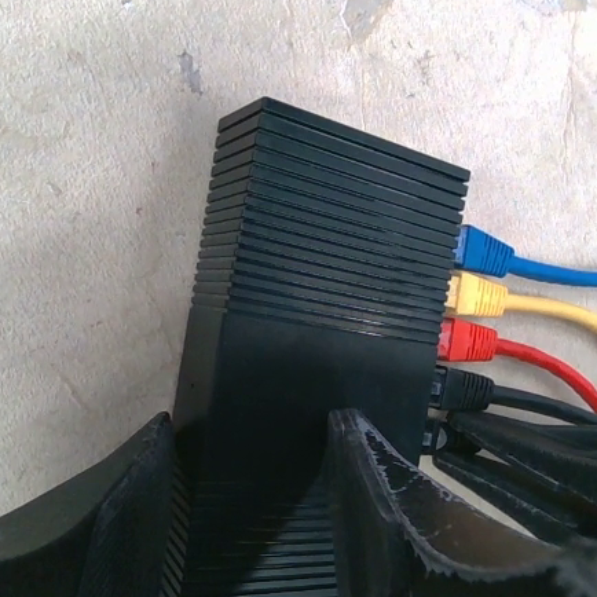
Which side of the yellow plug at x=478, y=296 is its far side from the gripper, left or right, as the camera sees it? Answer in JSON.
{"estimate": "right"}

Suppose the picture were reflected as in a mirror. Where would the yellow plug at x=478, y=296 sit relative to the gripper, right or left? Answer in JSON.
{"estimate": "left"}

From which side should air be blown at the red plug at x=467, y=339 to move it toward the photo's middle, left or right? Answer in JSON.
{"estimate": "right"}

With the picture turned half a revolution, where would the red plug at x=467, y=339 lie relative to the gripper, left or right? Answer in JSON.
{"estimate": "left"}

